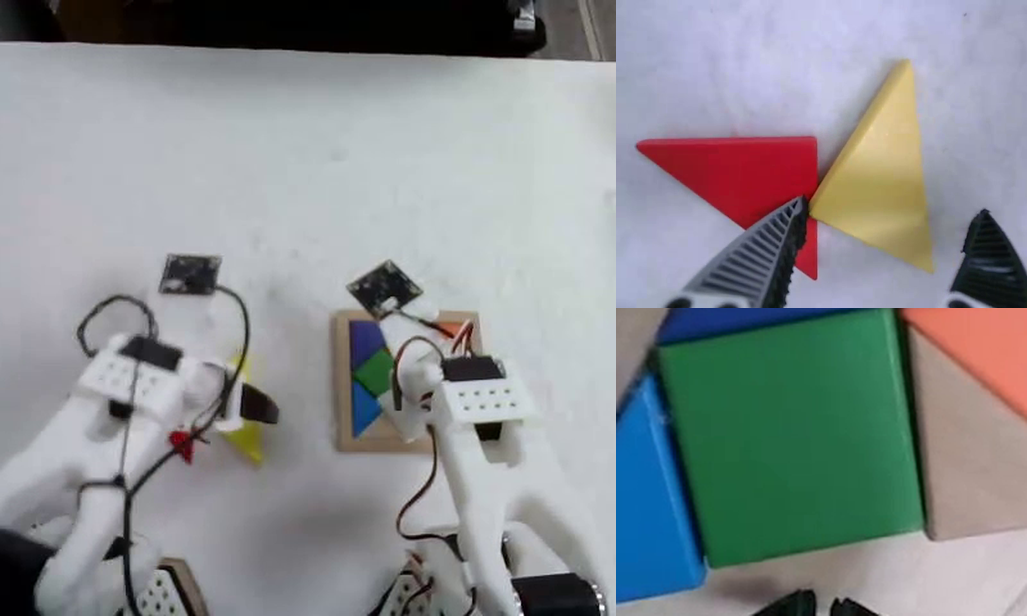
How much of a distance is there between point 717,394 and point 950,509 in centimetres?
4.2

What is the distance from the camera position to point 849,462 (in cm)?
11.6

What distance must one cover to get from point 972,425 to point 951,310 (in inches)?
0.71

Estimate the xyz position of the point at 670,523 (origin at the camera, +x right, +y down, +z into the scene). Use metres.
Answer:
(-0.025, 0.010, 0.118)

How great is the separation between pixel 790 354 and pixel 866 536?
3.2 cm

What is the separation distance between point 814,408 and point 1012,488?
35mm

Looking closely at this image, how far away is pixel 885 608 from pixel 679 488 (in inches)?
1.69

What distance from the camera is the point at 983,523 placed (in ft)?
0.391

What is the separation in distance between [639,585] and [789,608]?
0.025 meters

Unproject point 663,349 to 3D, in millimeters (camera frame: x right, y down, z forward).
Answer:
(-24, -17, 113)

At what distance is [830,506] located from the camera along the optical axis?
117 millimetres

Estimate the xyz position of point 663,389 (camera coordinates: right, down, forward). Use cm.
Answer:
(-2.5, -1.1, 11.7)

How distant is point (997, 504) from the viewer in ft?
0.388

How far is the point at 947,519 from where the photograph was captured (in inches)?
4.67

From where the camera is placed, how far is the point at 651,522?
11.8 centimetres

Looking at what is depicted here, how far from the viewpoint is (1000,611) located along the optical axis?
129 millimetres

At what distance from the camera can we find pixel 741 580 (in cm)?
12.8

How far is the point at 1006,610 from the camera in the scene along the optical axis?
5.08 inches
